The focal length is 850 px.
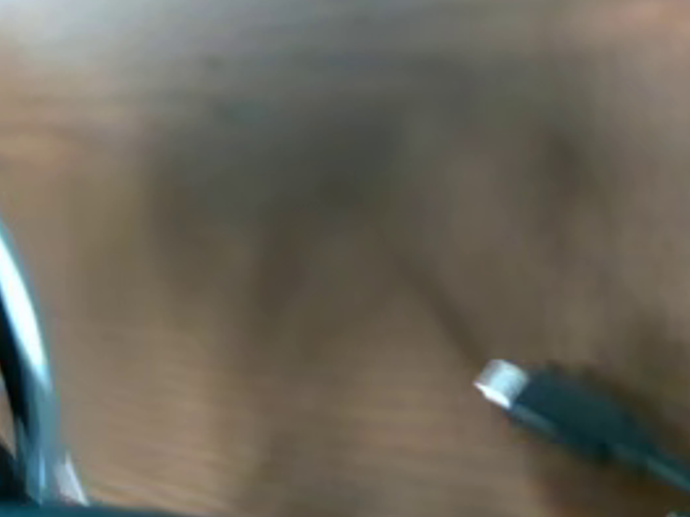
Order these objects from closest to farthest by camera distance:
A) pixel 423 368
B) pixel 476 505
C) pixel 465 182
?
pixel 476 505 < pixel 423 368 < pixel 465 182

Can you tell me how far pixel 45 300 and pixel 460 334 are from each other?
18.3 cm

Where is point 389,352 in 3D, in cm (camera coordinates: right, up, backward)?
(1.0, -2.2, -19.8)

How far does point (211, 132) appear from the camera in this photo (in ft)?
0.98

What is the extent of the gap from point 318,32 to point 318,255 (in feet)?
0.30

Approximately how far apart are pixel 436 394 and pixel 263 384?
0.05 m

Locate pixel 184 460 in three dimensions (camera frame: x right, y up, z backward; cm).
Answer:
(-4.2, -5.4, -22.3)

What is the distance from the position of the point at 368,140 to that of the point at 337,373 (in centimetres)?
7.2

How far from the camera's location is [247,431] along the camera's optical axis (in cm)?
21.4

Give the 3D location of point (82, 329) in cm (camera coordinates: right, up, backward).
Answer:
(-8.9, -2.4, -28.7)

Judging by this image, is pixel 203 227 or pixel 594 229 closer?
pixel 594 229

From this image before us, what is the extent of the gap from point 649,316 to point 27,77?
0.37 metres

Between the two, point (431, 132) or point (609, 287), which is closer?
point (609, 287)

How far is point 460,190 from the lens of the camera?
210mm

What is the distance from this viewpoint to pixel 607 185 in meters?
0.18

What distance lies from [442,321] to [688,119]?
6.7cm

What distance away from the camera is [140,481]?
23.0 cm

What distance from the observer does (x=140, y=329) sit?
0.872 feet

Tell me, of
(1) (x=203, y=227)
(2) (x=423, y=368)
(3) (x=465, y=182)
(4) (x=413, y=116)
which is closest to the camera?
(2) (x=423, y=368)

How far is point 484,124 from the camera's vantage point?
0.22 metres

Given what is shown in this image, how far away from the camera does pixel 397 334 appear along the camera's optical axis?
199mm

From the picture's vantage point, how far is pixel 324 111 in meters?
0.26

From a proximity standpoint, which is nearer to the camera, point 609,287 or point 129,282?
point 609,287
